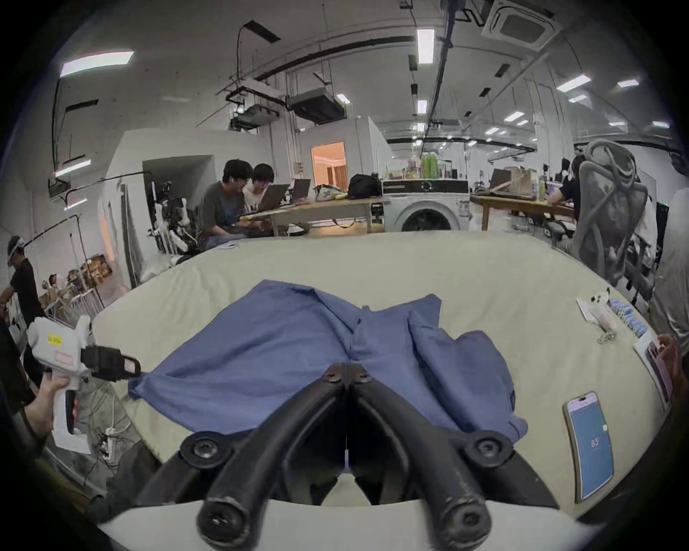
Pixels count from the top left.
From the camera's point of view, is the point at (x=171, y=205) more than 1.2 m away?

yes

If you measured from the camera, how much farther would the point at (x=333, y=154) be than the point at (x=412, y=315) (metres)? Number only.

5.30

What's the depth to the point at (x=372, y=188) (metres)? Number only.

1.24

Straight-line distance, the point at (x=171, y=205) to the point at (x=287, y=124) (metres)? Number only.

4.65

